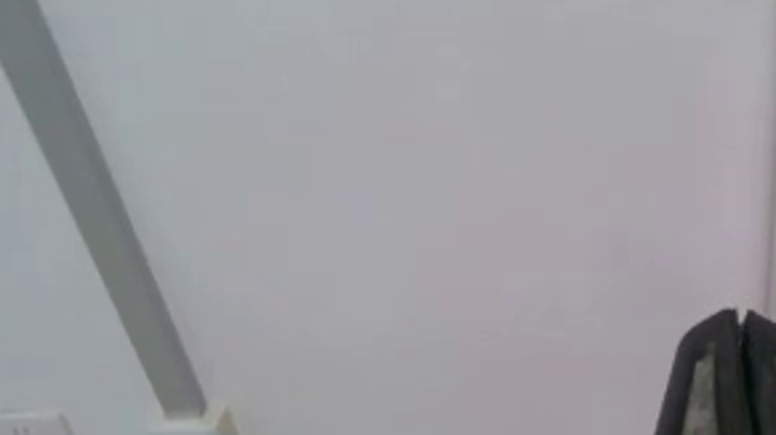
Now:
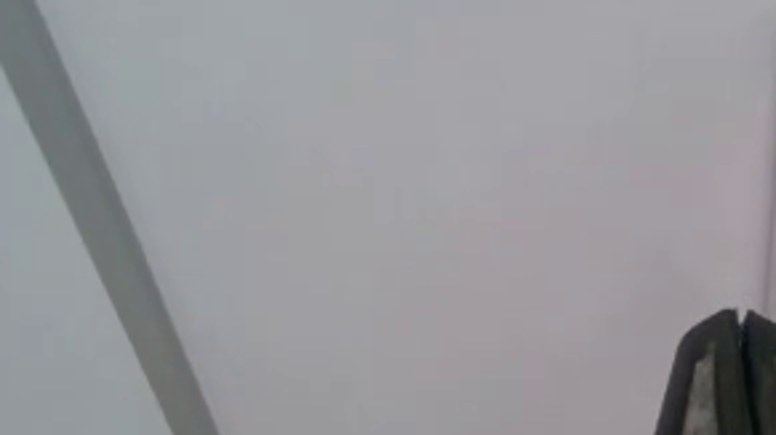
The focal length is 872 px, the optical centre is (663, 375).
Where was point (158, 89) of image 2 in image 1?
out of view
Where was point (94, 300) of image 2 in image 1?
[53, 210]
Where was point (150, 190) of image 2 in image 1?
[110, 84]
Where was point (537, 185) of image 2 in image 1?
[527, 81]
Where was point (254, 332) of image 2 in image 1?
[226, 247]
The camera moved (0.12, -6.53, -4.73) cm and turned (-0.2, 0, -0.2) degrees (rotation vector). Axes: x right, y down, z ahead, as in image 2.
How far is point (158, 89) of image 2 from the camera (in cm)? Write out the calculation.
Match in image 1: out of view, so can't triangulate
Depth by eye: about 58.6 cm
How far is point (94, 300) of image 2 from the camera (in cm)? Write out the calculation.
Match in image 1: (53, 210)
Lens distortion: small
With the camera's turn undone = (53, 210) rotated by (0.2, 0, 0.2) degrees = (53, 205)
Shift in y = 205 - 300 = -95 px
Pixels from centre = 205 - 375 = -170 px
Depth = (focal length * move down - pixels from centre * move ahead) / shift = (872 * (-6.53) - (-170) * (-4.73)) / (-95) = (-5694.16 - 804.1) / (-95) = -6498.26 / (-95) = 68.4 cm
